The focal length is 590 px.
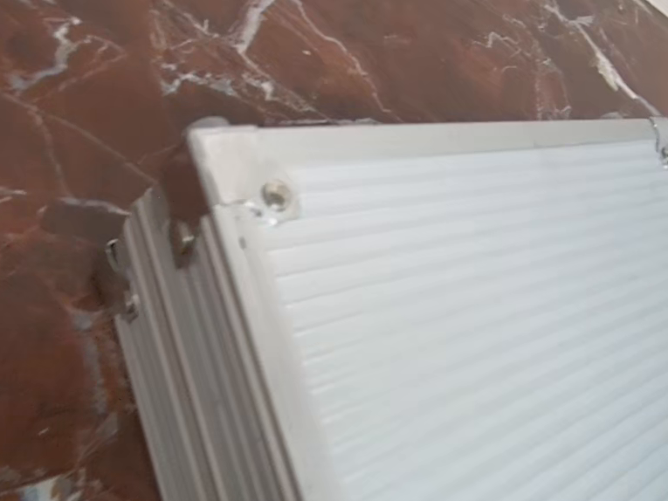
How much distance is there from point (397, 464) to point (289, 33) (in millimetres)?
172

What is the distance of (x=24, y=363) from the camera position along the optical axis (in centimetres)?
13.0

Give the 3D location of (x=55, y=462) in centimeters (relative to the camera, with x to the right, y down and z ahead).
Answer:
(-6.5, 4.6, 12.7)

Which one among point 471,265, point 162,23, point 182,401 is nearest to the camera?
point 182,401

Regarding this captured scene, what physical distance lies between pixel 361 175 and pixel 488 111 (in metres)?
0.186

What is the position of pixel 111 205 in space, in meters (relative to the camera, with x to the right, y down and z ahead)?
(-0.063, -0.012, 0.160)

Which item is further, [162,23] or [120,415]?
[162,23]

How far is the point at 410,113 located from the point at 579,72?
164 mm

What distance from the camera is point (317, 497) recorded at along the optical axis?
0.315 ft

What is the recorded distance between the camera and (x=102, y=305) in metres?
0.148

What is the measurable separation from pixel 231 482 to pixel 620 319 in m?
0.120

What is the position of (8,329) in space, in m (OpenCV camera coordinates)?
(-0.079, 0.018, 0.131)

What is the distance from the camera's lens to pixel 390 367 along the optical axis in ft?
0.381

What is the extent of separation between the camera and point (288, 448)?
0.315 feet

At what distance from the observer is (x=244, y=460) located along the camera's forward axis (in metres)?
0.105

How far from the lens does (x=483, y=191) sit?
158mm

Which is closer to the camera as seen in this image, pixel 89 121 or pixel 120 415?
pixel 120 415

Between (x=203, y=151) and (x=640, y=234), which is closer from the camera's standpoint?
(x=203, y=151)

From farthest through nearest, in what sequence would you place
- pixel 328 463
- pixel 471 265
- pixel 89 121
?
pixel 89 121
pixel 471 265
pixel 328 463

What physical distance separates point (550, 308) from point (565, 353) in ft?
0.035

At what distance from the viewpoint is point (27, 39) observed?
0.163 m

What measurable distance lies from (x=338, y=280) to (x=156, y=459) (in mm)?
64

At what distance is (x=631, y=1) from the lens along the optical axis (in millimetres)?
473
